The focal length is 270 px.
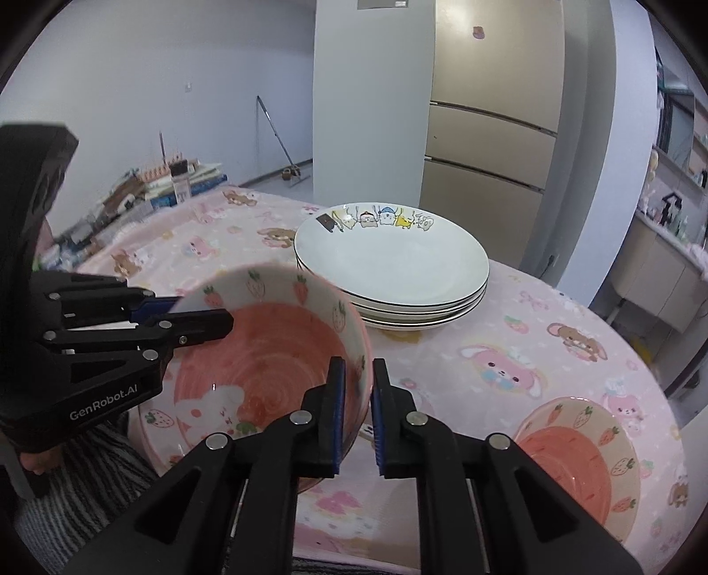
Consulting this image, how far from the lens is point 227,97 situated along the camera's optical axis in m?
1.954

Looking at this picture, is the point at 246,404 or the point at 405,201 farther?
the point at 405,201

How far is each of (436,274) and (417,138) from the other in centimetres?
146.7

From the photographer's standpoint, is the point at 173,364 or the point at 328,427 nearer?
the point at 328,427

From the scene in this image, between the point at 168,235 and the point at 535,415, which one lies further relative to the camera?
the point at 168,235

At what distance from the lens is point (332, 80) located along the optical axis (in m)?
1.362

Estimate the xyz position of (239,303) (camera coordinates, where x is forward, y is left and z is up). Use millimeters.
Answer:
(152, 68, -5)

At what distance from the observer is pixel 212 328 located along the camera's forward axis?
0.139 meters

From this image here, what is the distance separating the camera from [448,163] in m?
0.967

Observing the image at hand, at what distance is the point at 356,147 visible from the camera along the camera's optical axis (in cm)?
161.2

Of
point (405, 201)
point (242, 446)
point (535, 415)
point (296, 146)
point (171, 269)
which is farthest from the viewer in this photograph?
point (296, 146)

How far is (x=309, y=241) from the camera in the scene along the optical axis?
28.1cm

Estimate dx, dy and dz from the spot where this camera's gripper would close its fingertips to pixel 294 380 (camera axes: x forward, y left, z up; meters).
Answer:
(0.030, 0.037, -0.016)

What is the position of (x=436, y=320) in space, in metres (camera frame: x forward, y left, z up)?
(0.209, -0.066, -0.020)

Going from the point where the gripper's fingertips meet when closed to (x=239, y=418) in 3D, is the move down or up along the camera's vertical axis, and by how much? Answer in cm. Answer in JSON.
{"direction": "down", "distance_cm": 4.2}

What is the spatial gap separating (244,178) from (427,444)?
3.178 m

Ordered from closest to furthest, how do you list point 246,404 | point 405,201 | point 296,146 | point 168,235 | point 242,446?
point 242,446, point 246,404, point 168,235, point 405,201, point 296,146

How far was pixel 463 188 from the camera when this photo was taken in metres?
0.991

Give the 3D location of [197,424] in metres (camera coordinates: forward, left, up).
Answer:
(0.125, 0.089, -0.074)

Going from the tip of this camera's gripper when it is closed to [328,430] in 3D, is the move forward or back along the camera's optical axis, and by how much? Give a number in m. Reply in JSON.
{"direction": "back", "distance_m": 0.058}

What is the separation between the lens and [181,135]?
5.819ft

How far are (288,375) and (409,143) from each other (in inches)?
65.12

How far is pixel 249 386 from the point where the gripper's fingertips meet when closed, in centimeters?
7.8

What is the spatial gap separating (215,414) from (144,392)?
6.9cm

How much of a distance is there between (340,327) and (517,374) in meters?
0.178

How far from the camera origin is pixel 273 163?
9.574 feet

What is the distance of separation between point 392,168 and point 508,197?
34.67 inches
